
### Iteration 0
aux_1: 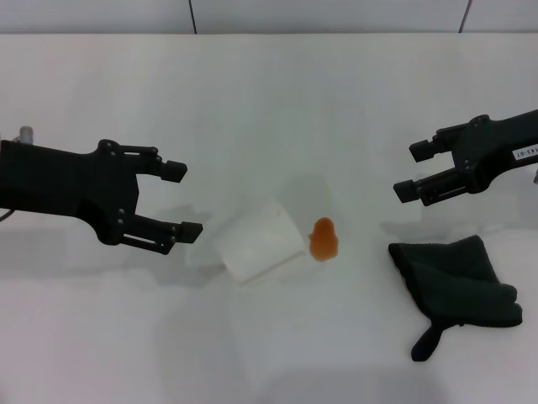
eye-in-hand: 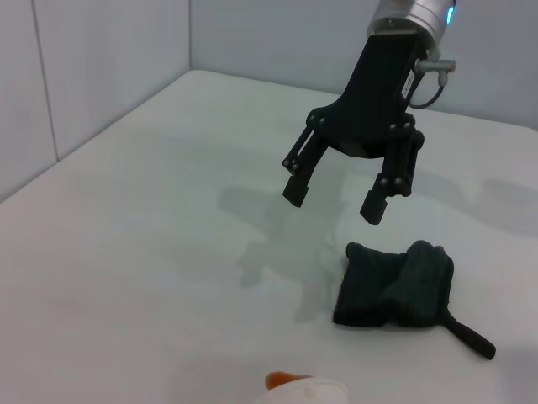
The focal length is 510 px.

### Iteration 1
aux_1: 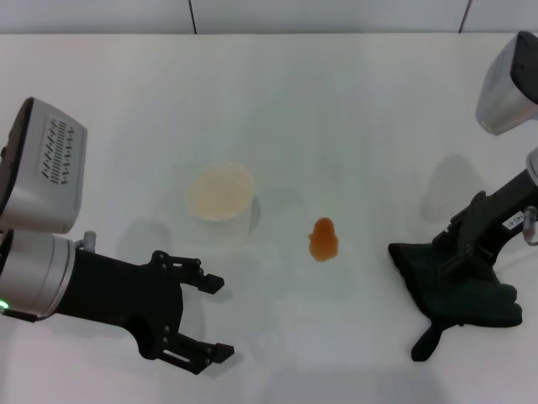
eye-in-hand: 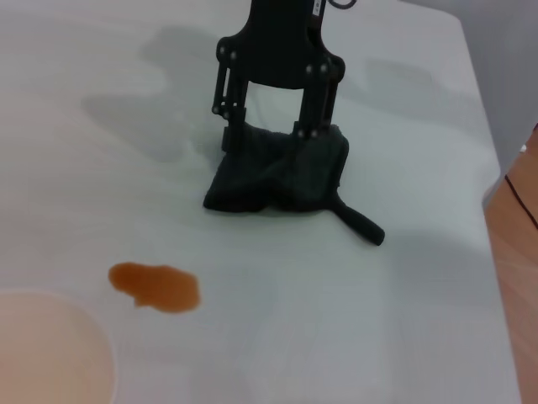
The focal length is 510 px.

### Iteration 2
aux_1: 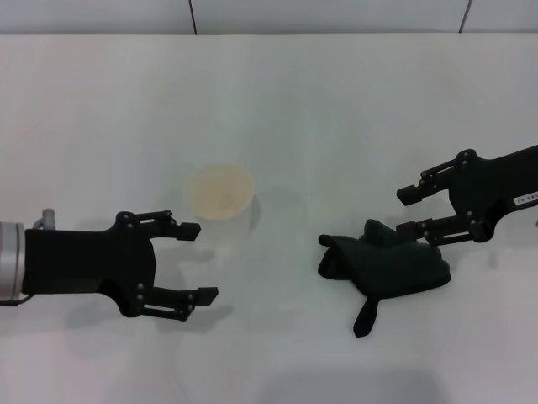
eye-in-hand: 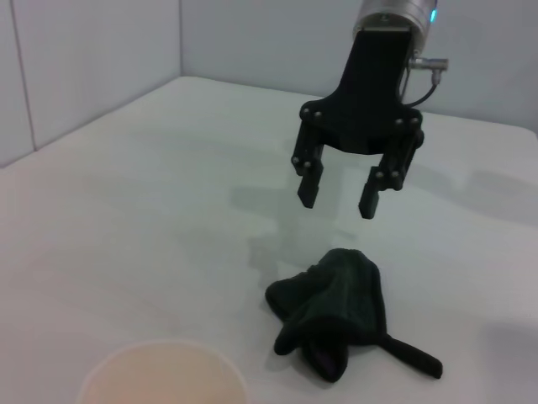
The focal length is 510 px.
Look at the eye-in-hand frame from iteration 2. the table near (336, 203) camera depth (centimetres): 54.8
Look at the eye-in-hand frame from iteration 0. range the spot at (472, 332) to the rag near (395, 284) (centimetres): 7.3
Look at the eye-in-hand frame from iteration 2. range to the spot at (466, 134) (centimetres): 75.6
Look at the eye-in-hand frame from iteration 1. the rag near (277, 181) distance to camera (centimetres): 35.6
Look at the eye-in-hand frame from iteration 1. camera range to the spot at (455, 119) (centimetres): 52.5
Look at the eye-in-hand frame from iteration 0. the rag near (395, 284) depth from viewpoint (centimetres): 43.7
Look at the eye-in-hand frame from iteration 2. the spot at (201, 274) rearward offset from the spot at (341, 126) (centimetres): 6.0
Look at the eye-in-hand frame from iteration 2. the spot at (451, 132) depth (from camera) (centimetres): 76.2
